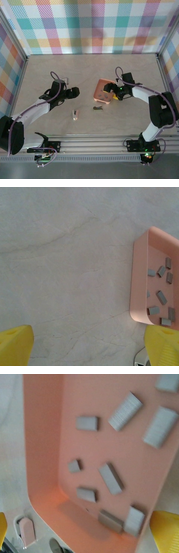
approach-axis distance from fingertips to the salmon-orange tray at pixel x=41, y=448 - 88 millimetres
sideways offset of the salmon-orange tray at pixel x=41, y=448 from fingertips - 40 millimetres left
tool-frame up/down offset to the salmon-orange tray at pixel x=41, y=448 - 15 millimetres up
